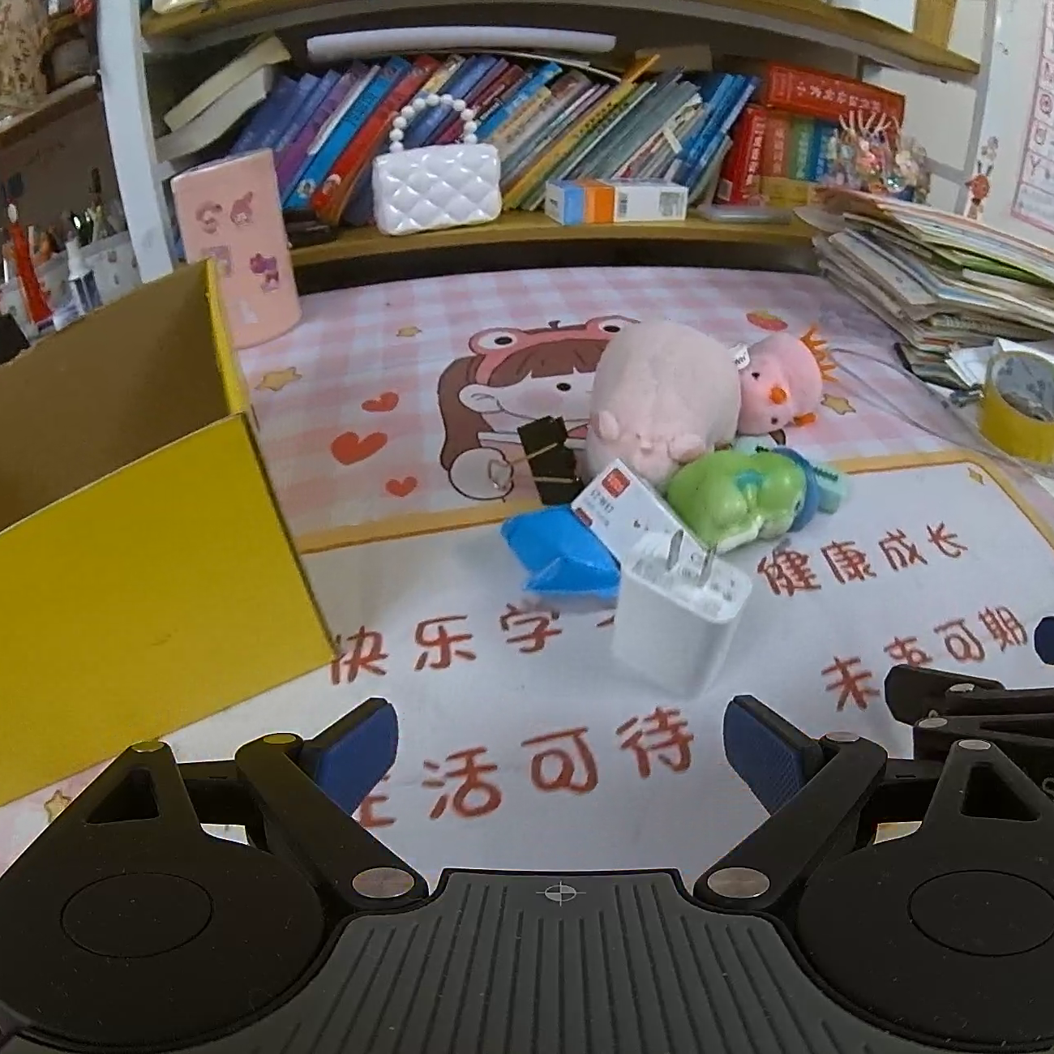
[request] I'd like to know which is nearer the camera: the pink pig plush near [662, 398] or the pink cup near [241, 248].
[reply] The pink pig plush
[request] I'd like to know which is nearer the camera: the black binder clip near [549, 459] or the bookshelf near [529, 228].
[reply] The black binder clip
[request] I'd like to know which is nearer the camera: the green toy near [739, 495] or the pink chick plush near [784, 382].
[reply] The green toy
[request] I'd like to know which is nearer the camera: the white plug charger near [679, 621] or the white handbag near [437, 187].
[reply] The white plug charger
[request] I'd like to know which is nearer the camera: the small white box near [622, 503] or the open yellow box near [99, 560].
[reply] The open yellow box
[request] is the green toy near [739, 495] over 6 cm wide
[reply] No
